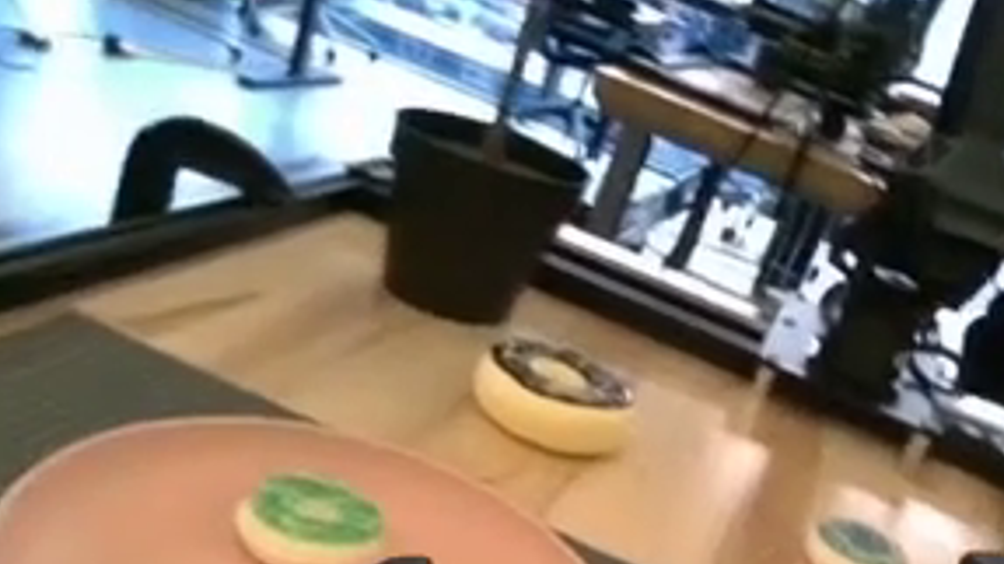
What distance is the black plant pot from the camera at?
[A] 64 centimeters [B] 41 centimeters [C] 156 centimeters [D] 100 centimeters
A
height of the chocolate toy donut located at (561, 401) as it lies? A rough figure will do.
3 centimeters
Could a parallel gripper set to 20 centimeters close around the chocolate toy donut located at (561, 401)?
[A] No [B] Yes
B
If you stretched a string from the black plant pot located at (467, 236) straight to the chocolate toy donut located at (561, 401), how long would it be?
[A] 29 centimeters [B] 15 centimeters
B
